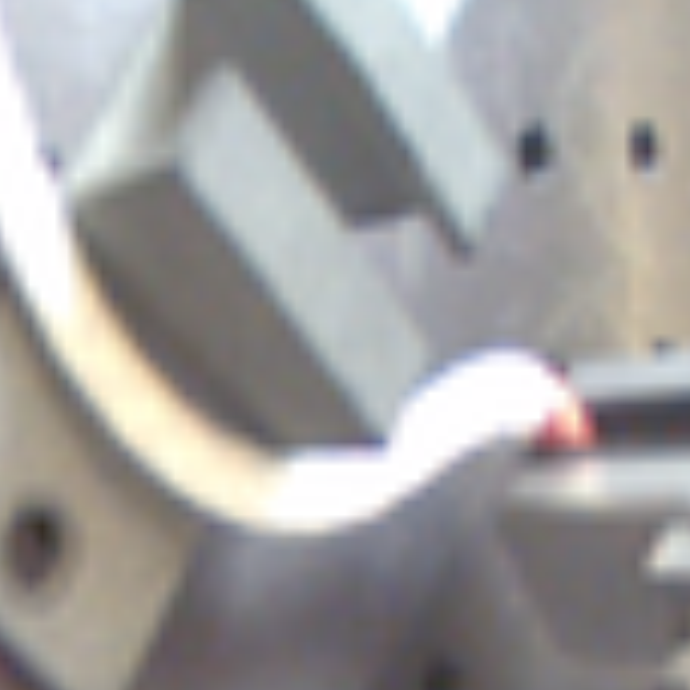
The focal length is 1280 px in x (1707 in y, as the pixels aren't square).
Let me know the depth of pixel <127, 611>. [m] 0.120 meters
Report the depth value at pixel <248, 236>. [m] 0.102 meters
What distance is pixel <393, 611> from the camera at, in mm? 146 millimeters
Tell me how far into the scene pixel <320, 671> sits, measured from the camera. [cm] 13.9 centimeters
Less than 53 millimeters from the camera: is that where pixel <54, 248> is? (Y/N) N
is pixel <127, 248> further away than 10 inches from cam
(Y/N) N
